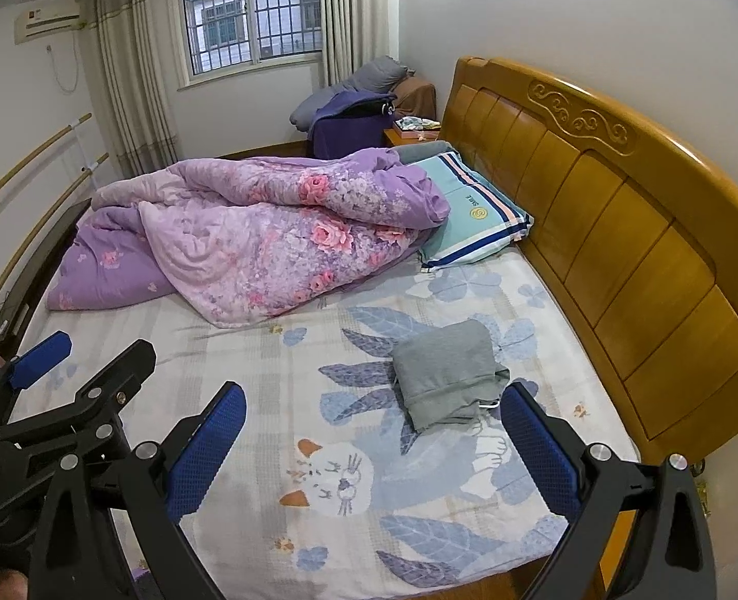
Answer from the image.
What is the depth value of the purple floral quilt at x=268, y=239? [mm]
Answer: 920 millimetres.
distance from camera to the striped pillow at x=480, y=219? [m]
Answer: 1.015 metres.
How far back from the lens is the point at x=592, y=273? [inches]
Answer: 28.0 inches.
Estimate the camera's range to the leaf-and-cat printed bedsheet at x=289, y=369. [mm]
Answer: 783 millimetres.
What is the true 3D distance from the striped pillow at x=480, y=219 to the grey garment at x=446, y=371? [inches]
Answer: 23.1 inches.
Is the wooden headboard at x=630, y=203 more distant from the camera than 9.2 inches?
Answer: Yes.
